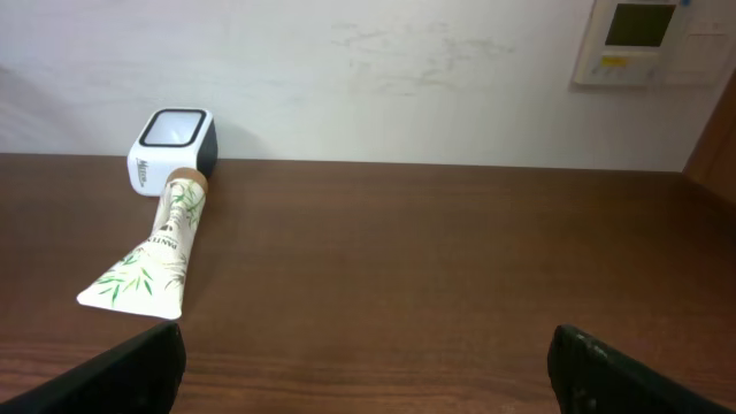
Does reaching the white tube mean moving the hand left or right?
Left, that's it.

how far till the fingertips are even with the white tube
180 mm in the pointing direction.

